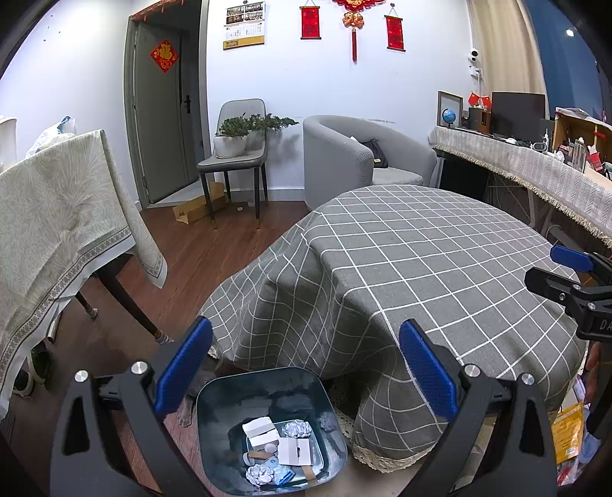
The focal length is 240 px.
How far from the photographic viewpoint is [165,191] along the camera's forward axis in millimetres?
2112

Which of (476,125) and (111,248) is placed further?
(476,125)

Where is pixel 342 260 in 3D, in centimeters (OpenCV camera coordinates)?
(3.9, 0.8, 24.2)

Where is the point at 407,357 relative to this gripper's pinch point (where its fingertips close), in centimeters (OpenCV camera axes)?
(5.0, 1.6, -3.3)

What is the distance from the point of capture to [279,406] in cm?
46.4

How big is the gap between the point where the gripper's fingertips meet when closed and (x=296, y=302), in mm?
202

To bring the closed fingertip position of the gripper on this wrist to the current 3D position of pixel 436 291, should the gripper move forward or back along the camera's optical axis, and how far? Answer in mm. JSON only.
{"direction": "forward", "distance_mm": 67}

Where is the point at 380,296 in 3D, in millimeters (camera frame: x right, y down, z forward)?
(67, 38, 196)

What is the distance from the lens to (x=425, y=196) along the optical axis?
433 millimetres

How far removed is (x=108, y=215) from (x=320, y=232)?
0.438m

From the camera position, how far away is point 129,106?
4.453ft

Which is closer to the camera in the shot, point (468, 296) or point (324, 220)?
point (468, 296)

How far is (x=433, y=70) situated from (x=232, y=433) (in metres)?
2.263

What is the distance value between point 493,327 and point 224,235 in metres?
1.383

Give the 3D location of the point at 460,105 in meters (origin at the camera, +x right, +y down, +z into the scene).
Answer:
(1.233, -1.169, 1.270)

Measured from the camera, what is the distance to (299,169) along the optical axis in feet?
5.540

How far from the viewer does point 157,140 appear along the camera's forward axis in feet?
5.987

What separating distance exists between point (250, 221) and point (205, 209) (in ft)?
1.279

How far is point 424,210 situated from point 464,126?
1.704m

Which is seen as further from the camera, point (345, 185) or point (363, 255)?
point (345, 185)

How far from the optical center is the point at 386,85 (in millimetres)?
1299

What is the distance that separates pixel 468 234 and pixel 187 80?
9.588 feet

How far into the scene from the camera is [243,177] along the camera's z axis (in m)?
1.718

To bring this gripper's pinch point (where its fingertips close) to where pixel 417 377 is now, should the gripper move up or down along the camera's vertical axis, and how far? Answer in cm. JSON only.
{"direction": "down", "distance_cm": 2.0}

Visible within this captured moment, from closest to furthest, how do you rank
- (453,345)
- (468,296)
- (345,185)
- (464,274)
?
(453,345) → (468,296) → (464,274) → (345,185)

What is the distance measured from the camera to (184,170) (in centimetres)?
229.5

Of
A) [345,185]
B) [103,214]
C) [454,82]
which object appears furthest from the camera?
[454,82]
